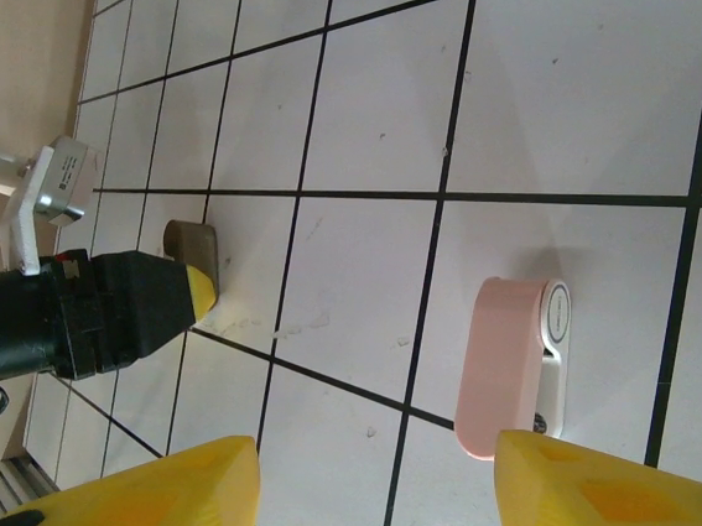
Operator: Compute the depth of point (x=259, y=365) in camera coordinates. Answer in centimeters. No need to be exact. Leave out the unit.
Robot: 30
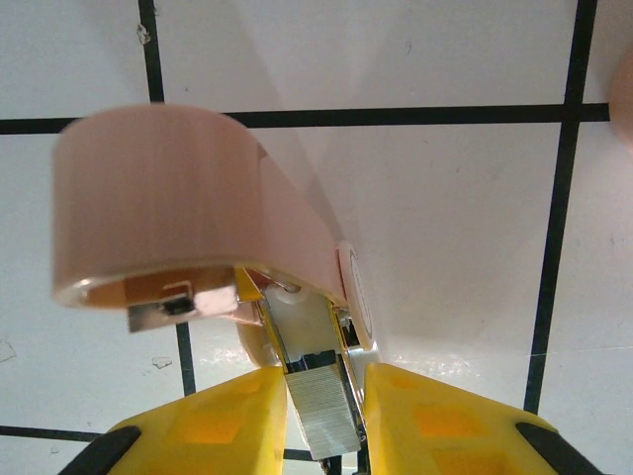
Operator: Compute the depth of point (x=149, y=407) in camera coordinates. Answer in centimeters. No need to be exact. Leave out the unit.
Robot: 12
